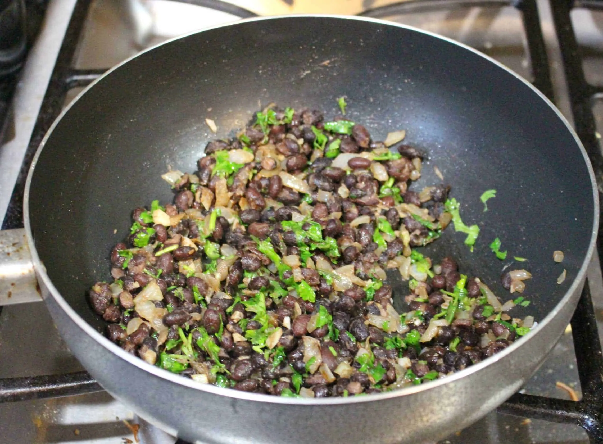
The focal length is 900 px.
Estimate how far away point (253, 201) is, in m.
0.412
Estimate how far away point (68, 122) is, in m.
0.375
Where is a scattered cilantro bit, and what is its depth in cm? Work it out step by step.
Location: (459, 222)
Opposite edges: (447, 200), (474, 244)
Apparent size = sqrt((474 - 447)**2 + (244 - 200)**2) = 52 px
Actual size ~ 2.4 cm
Distance from the camera = focal length * actual size / apparent size = 900 * 2.4 / 52 = 41.5 cm
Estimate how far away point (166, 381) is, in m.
0.299
